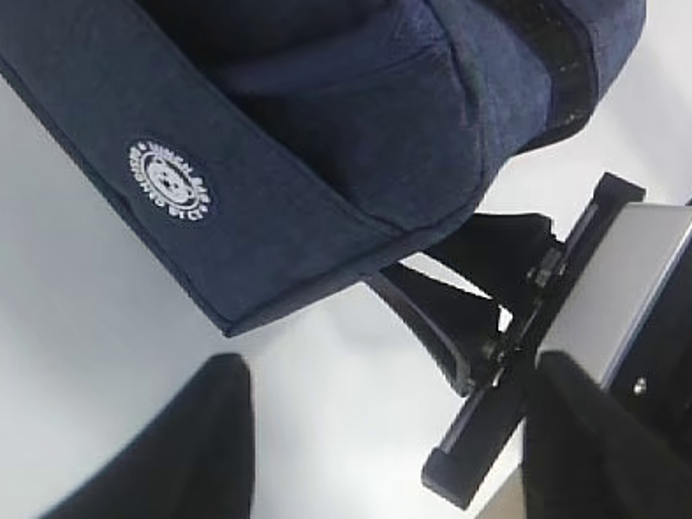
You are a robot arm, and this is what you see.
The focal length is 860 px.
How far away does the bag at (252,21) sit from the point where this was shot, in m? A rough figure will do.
I'd say 0.25 metres.

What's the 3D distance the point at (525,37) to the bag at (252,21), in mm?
About 83 millimetres apart.

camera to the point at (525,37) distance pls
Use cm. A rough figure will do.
The depth is 26 centimetres.

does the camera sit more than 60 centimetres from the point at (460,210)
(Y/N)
N.

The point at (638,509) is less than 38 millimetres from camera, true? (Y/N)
N.

